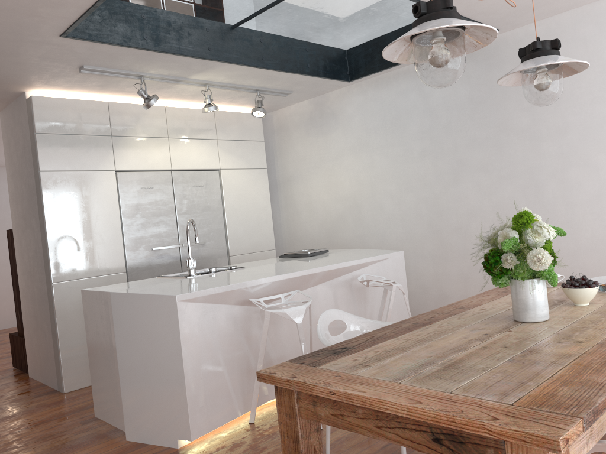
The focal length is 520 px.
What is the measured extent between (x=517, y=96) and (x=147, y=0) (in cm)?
281

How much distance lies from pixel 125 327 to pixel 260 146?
10.5 ft

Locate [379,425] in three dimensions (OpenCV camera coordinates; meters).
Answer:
(0.21, 0.54, 1.43)

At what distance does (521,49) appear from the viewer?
92.0 inches

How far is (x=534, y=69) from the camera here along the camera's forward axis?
225 centimetres

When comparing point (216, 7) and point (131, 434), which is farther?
point (216, 7)

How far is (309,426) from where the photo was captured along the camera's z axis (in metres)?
1.70

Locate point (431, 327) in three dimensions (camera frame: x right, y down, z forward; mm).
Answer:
(514, 403, 2098)

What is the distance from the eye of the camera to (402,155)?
4881 millimetres

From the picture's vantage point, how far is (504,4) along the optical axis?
3.50 metres

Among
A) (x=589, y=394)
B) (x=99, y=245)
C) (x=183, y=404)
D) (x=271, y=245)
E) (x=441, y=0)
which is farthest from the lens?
(x=271, y=245)

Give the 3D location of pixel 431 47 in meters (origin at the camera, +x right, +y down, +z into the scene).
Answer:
(0.41, -0.57, 1.67)

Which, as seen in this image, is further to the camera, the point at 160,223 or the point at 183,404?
the point at 160,223

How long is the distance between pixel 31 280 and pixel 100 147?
1.34 metres

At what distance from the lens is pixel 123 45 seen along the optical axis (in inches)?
138

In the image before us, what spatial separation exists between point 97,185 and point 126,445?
2340mm

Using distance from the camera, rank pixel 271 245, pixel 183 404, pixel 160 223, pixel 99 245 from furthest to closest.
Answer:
pixel 271 245 > pixel 160 223 > pixel 99 245 > pixel 183 404

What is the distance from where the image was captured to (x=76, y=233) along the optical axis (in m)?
4.42

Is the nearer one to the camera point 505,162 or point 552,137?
point 552,137

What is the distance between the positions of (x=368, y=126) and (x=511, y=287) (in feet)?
10.9

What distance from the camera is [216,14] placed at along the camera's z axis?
3919 millimetres

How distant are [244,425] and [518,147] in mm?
2880

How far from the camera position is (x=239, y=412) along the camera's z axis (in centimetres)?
322
